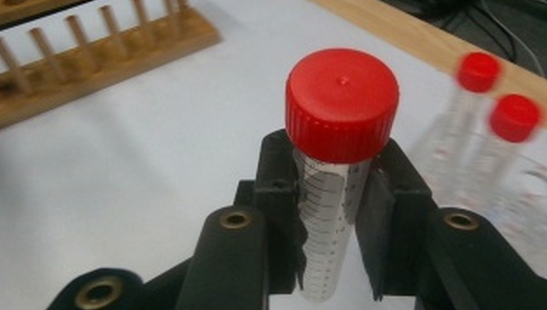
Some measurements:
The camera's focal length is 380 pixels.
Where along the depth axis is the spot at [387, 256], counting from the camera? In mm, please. 77 mm
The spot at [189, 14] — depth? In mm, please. 434 mm
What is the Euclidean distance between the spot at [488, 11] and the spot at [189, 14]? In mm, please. 1611 mm
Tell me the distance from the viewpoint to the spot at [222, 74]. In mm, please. 393 mm
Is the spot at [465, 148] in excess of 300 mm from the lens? no
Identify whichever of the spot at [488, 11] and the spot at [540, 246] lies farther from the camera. the spot at [488, 11]
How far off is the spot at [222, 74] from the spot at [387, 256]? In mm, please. 341 mm
